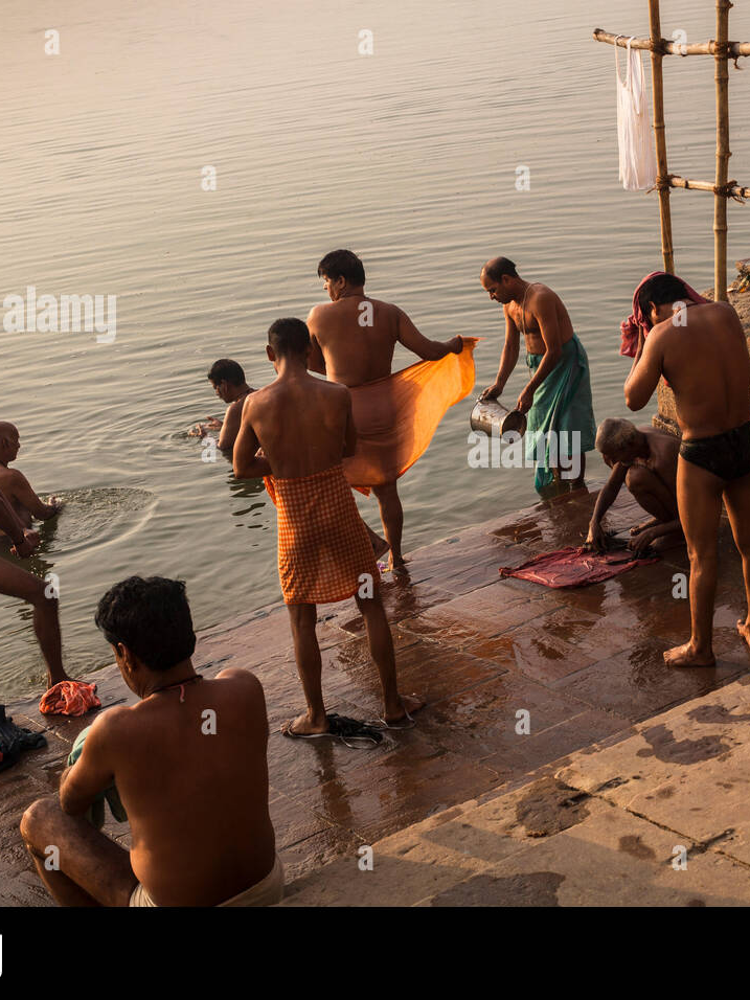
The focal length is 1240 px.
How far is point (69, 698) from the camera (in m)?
6.367
